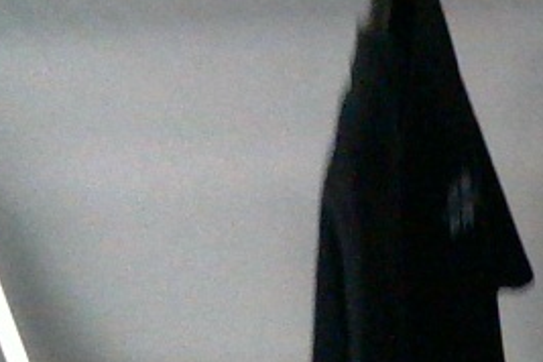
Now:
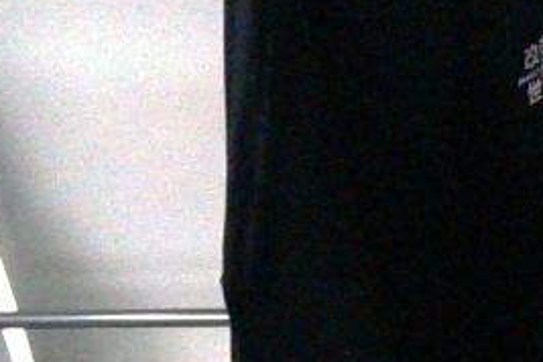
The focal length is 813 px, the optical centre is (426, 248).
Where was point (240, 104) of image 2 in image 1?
moved
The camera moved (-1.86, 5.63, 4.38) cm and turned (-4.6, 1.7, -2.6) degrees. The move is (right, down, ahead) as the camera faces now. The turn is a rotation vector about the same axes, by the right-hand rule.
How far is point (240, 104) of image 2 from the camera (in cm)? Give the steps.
In image 1: it moved, so can't triangulate
Estimated depth ≈ 31.7 cm
